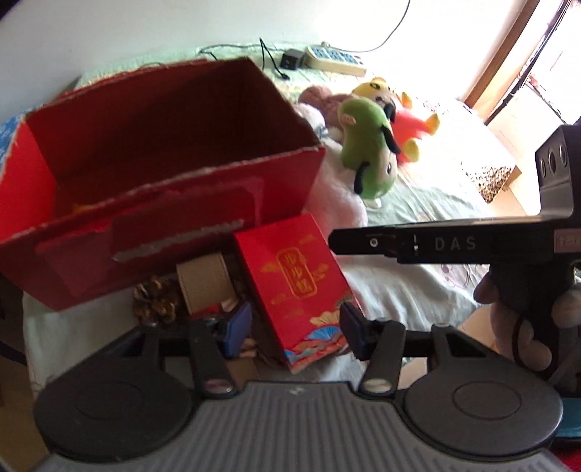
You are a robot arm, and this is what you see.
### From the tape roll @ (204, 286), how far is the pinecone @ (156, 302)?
about 5.3 centimeters

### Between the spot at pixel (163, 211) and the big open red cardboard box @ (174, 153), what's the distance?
about 19.6 centimeters

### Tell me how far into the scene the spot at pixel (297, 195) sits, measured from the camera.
about 26.5 centimeters

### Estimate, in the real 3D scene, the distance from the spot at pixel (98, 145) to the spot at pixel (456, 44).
about 119.3 centimeters

